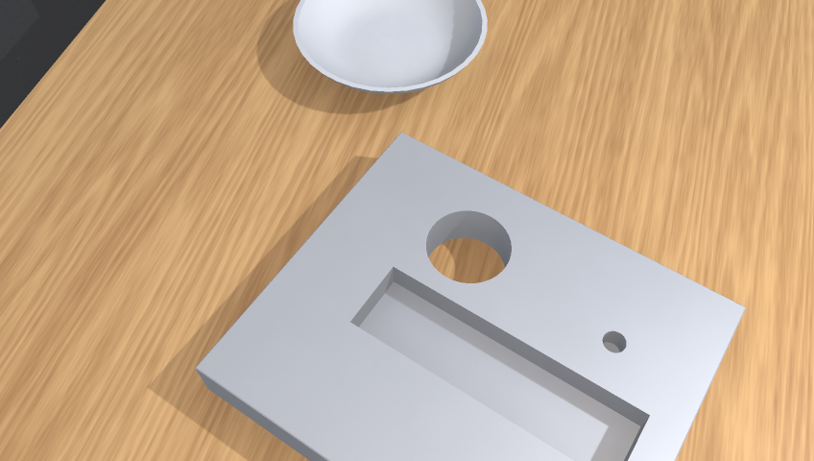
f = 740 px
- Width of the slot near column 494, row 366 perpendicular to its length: 3.4 cm
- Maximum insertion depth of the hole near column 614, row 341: 1.2 cm
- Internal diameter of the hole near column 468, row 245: 4.0 cm
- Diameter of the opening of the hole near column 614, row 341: 1.0 cm
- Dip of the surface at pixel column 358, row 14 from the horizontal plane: 14 deg
